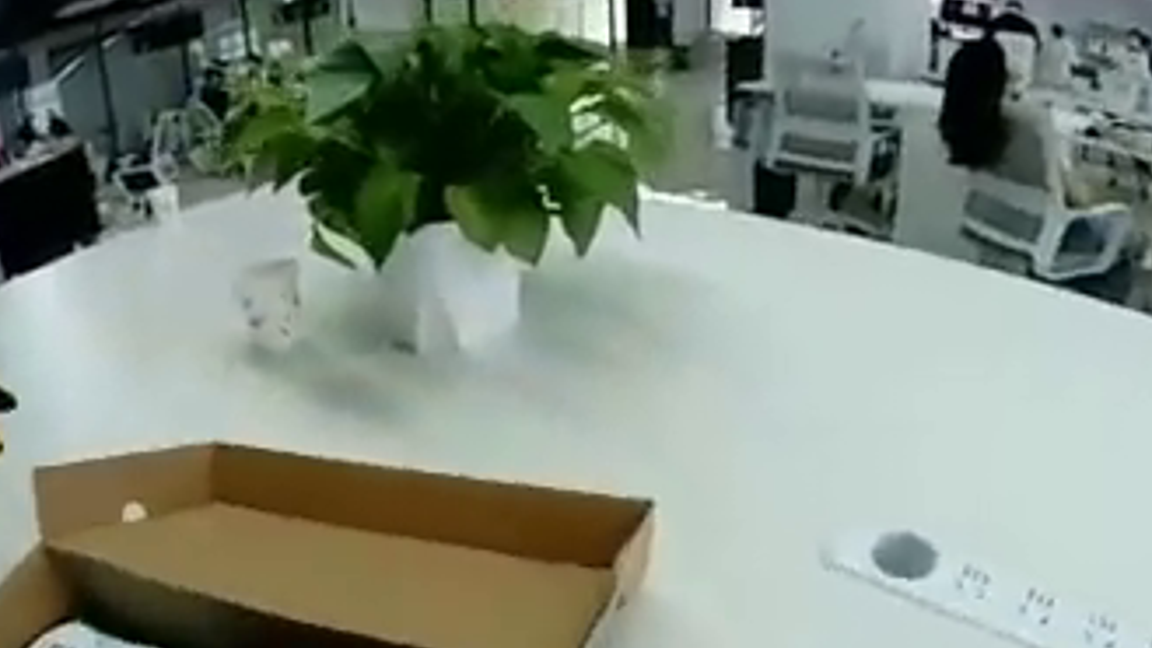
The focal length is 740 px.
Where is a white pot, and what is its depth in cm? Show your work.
Location: (456, 295)
Edges: (383, 288), (519, 288)
Apparent span = 519 − 383 = 136 px
True span ≈ 12.9 cm
Depth = focal length × true span / apparent span = 740 × 12.9 / 136 = 70.2 cm
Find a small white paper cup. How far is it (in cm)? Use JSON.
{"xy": [267, 302], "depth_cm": 67.5}
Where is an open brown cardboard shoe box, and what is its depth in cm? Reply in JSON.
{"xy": [274, 600], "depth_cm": 27.8}
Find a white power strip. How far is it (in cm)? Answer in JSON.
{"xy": [1062, 628], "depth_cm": 34.1}
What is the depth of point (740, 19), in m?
5.141
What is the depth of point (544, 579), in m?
0.362
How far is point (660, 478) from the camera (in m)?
0.489
